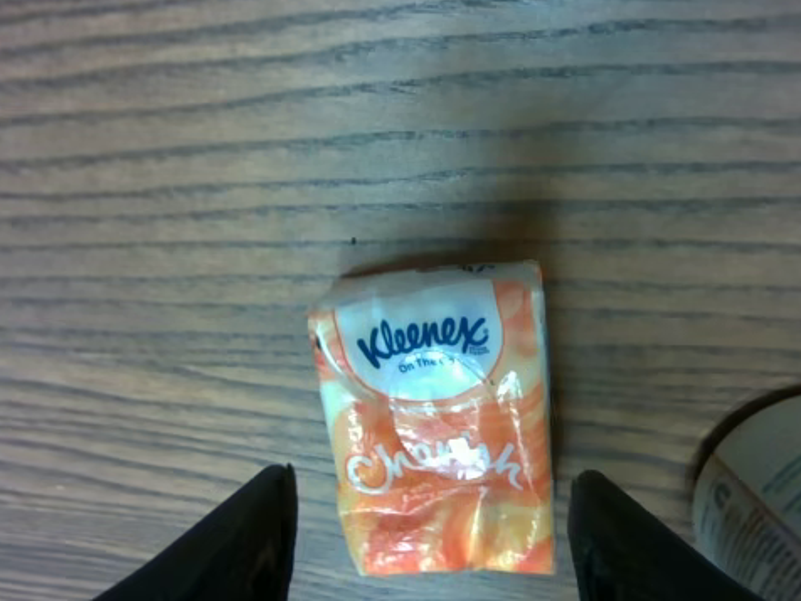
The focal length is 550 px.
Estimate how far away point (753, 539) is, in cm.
11.5
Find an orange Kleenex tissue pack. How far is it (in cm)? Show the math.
Position in the image: (429, 337)
Endpoints: (330, 430), (546, 417)
Apparent size = √((546 - 330)² + (430 - 417)²) = 216 px
Real size ≈ 4.9 cm
Distance from the camera = focal length × real size / apparent size = 550 × 4.9 / 216 = 12.5 cm
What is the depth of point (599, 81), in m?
0.121
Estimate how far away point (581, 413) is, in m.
0.147
